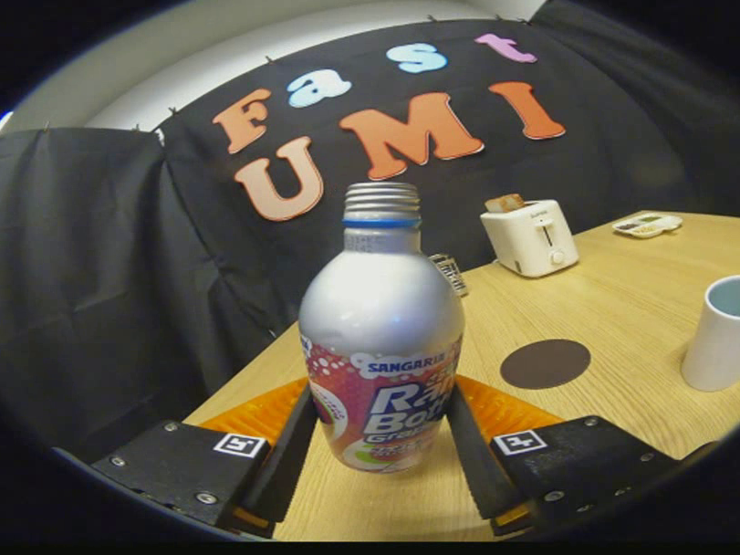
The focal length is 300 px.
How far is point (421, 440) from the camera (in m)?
0.118
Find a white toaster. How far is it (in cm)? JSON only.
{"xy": [528, 232], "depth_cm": 48.6}
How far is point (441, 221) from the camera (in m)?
0.864
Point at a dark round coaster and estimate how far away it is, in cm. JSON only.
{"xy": [544, 364], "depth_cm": 26.7}
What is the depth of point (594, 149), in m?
0.651
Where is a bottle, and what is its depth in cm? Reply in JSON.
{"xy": [382, 319], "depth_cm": 9.3}
